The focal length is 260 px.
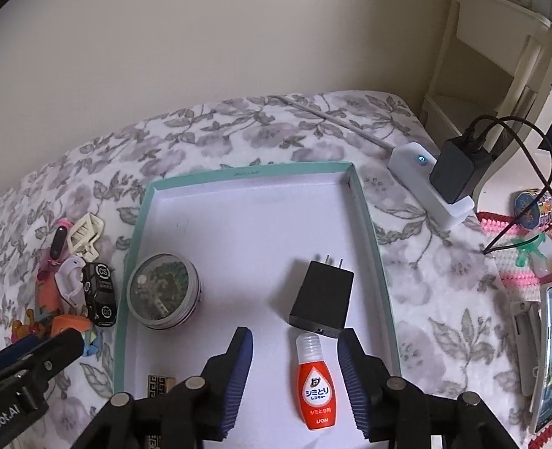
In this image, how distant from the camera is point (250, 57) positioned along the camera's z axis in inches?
15.18

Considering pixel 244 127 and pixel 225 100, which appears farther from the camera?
pixel 225 100

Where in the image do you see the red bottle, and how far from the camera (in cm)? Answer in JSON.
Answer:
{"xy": [315, 393], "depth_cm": 15.3}

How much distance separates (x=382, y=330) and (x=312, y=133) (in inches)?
10.65

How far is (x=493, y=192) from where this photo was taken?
0.26 metres

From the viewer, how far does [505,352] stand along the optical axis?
162 millimetres

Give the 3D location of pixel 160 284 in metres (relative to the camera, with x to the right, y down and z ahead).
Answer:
(-0.100, 0.048, 0.204)

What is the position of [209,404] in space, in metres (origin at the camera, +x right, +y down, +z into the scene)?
(-0.021, 0.053, 0.063)

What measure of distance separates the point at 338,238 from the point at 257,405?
0.17 metres

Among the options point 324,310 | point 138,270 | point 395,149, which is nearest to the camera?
point 324,310

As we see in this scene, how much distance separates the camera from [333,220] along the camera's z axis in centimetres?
26.1

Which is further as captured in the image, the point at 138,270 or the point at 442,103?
the point at 442,103

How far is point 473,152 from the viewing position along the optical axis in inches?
7.28

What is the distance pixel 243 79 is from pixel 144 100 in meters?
0.19

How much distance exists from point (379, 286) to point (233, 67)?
1.369 feet

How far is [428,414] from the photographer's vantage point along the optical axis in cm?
4.8

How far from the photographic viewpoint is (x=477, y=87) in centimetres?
39.0

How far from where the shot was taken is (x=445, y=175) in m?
0.22
